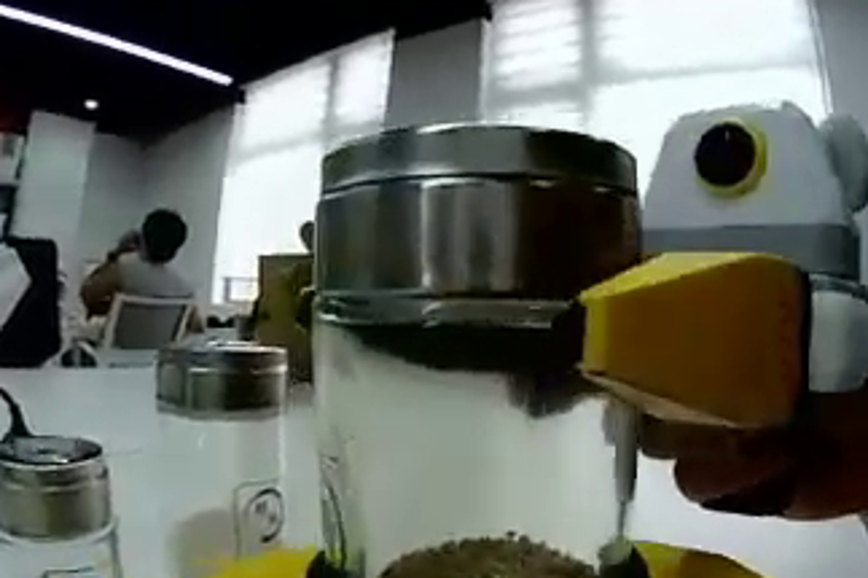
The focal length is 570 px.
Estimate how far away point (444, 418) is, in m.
0.081
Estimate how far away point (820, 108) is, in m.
1.934
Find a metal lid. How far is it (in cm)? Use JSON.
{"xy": [205, 375], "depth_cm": 18.7}
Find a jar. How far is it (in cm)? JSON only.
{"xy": [474, 461], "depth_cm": 8.1}
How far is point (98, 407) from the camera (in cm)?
59.3
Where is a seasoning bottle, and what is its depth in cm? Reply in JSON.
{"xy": [49, 496], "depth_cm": 12.1}
